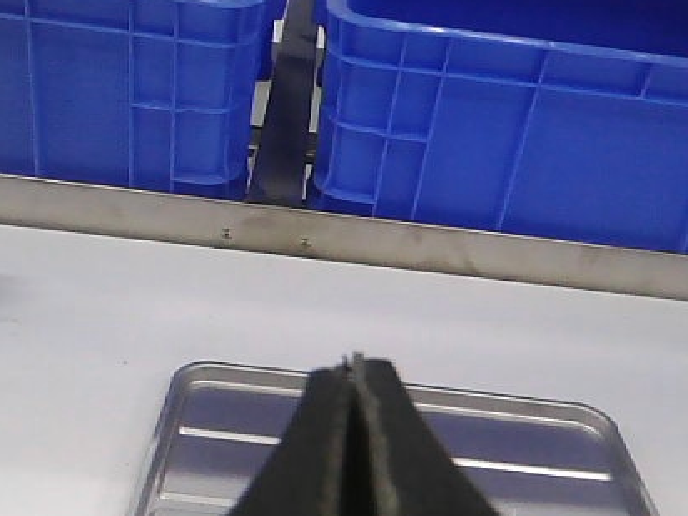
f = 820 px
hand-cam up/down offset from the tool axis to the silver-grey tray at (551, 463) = 20.2 centimetres down
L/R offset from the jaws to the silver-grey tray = 10.4 centimetres right
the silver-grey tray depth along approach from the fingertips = 25.1 centimetres
